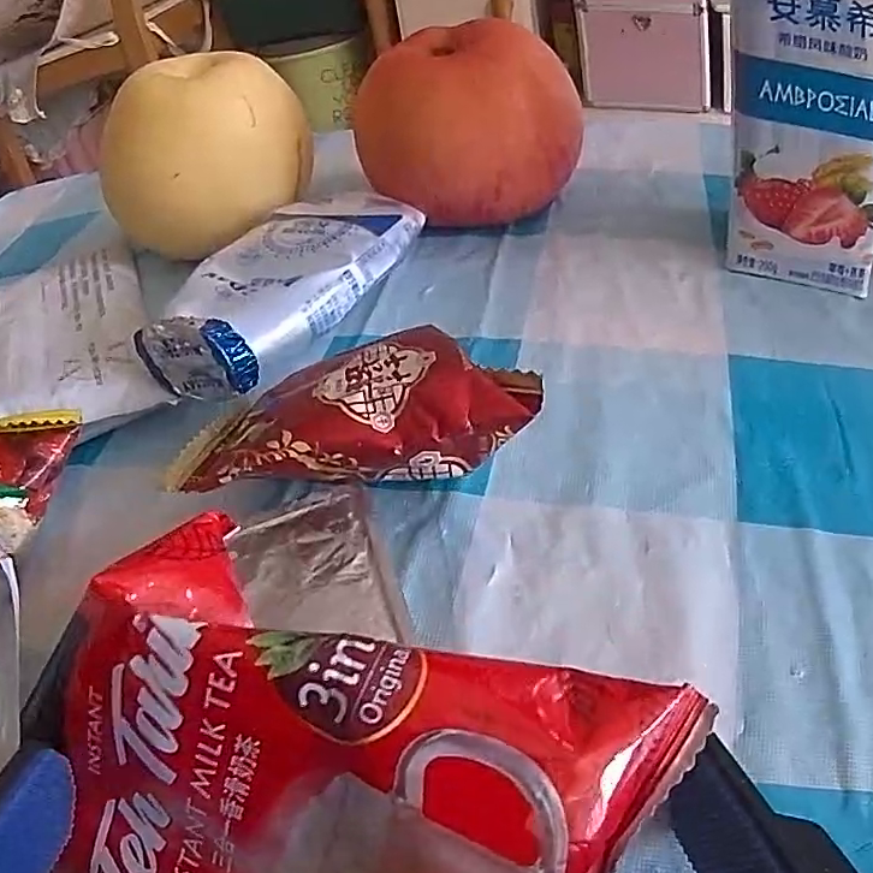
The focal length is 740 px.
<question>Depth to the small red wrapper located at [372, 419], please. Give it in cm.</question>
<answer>Looks like 15.0 cm.</answer>
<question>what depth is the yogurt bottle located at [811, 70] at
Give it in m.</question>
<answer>It's about 0.136 m away.</answer>
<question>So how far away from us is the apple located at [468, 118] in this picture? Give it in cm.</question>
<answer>Maybe 19.6 cm.</answer>
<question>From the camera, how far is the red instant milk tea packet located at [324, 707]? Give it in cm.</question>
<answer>About 9.3 cm from the camera.</answer>
